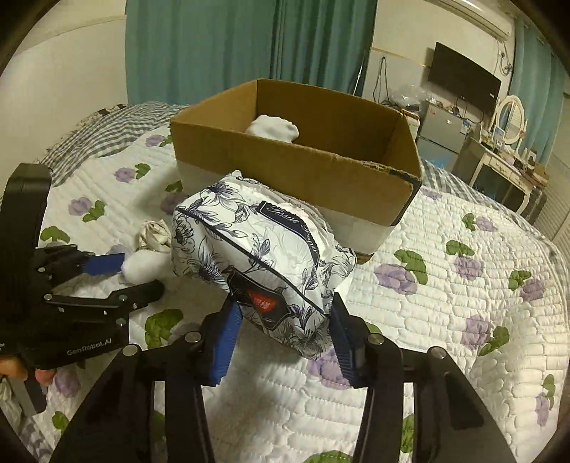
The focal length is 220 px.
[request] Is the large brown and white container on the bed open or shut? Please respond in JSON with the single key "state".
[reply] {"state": "open"}
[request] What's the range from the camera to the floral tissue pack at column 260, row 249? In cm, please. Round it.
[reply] 10
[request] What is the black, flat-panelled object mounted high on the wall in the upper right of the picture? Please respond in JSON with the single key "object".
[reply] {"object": "television"}
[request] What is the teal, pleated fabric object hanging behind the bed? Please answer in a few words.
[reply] A curtain
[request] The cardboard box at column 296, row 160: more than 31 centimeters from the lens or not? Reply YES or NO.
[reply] NO
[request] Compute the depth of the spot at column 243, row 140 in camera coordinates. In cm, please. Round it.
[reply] 14
